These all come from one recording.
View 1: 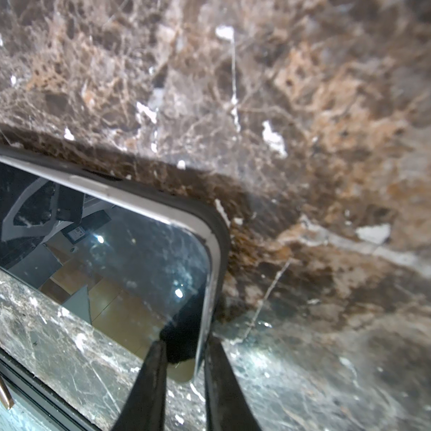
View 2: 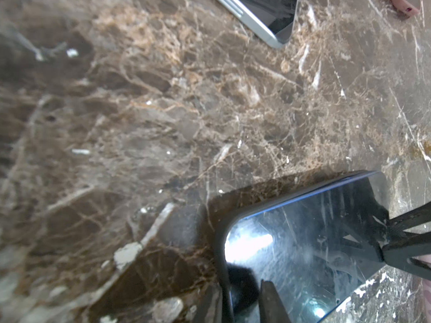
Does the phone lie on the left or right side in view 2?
Right.
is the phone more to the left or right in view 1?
Left.
